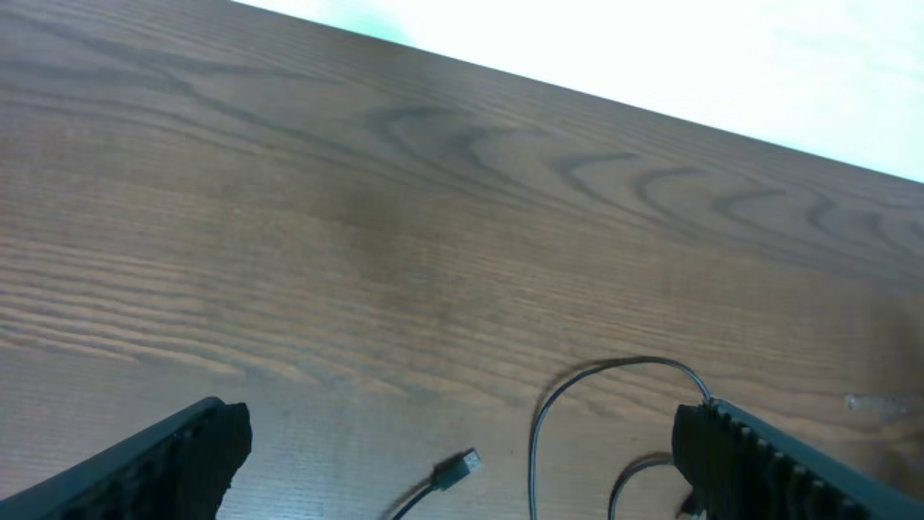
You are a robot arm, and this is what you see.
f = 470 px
Question: Along the line the hand is pointing, how far ahead of the fingertips does the black plug at [462, 465] lie? Report lengths in m. A rough figure will do. Format: JSON
Answer: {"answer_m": 0.20}

Question: Please report the up or down distance, in the wrist camera image, between the gripper's pointing line and the black plug at [462, 465]. Report lengths in m. A rough figure will do. Format: JSON Use signs: + is down.
Answer: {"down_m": 0.25}

